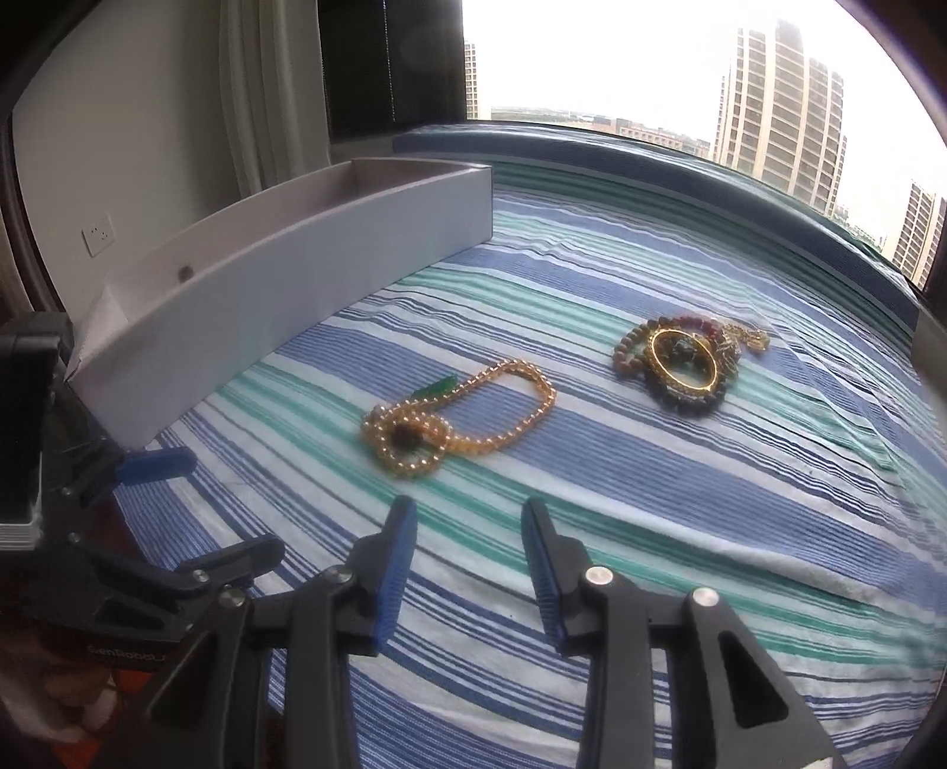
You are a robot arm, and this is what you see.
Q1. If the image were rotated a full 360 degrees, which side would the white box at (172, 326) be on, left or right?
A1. left

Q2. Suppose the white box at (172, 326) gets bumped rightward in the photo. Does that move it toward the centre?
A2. yes

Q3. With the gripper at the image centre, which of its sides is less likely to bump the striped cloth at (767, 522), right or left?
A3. left

